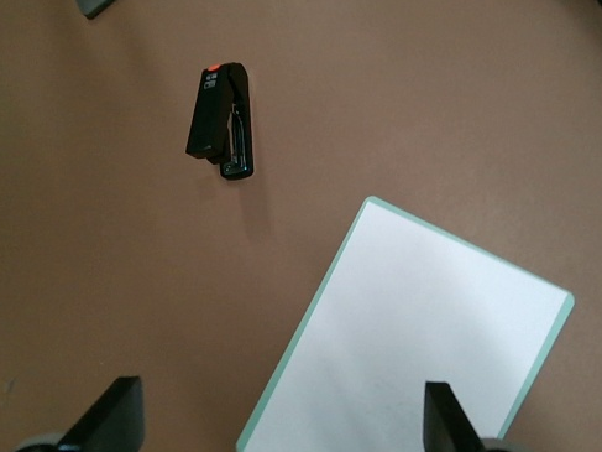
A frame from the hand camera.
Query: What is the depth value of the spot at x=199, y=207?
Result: 57.9 centimetres
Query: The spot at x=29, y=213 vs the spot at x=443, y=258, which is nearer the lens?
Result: the spot at x=443, y=258
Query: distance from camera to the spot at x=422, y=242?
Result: 48.1 centimetres
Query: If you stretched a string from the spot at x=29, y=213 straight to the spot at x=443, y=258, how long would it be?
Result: 55.7 centimetres
